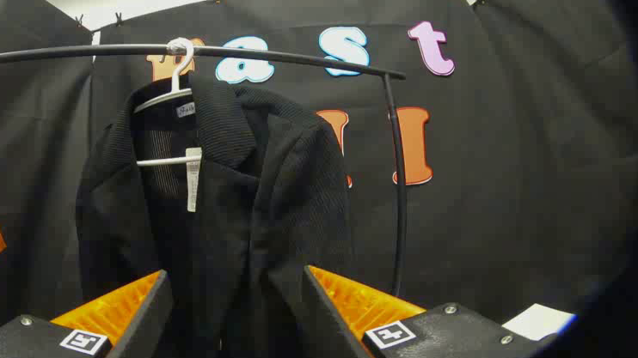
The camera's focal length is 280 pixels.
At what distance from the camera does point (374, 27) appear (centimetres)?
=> 93.7 cm
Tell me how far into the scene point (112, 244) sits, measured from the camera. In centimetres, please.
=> 28.2 cm
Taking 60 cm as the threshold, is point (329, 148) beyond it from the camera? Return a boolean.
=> False
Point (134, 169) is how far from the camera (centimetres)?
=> 29.2 cm
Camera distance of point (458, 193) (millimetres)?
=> 962 mm
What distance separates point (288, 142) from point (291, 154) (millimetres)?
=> 14 mm
